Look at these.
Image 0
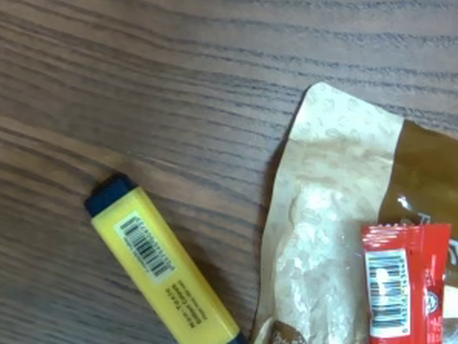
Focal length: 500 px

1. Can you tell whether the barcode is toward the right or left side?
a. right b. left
a
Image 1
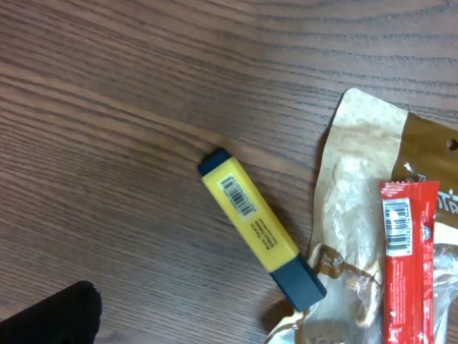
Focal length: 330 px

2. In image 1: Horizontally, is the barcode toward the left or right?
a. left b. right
b
